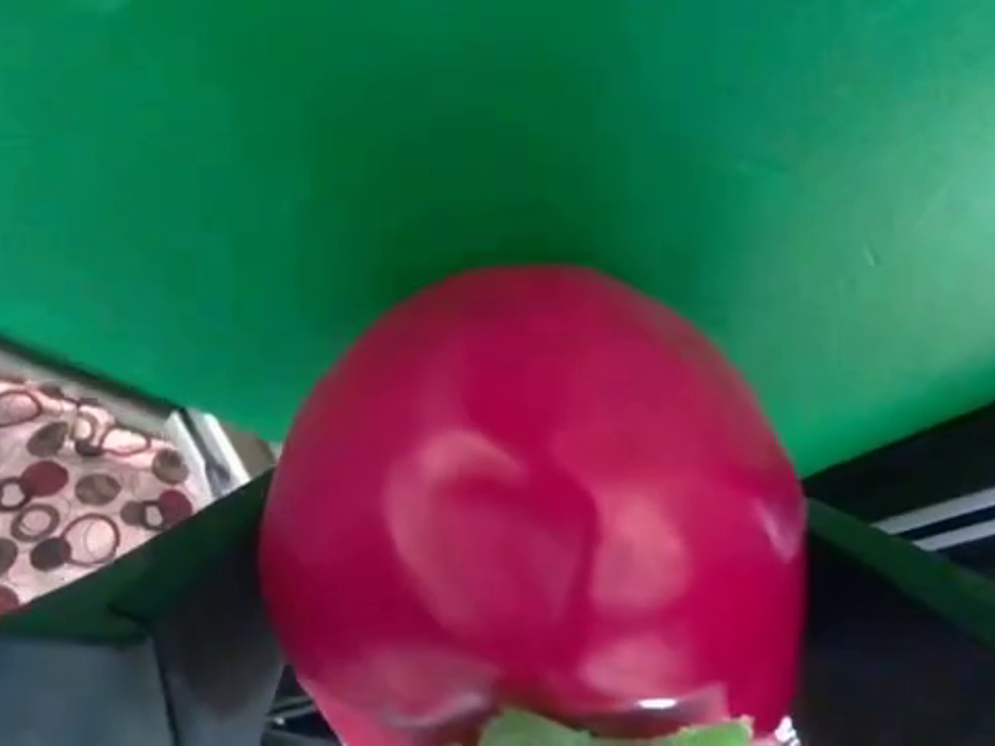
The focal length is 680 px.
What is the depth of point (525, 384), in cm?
6.8
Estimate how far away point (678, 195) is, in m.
0.084
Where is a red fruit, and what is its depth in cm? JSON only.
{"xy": [535, 508], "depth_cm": 6.4}
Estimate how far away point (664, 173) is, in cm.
8.2
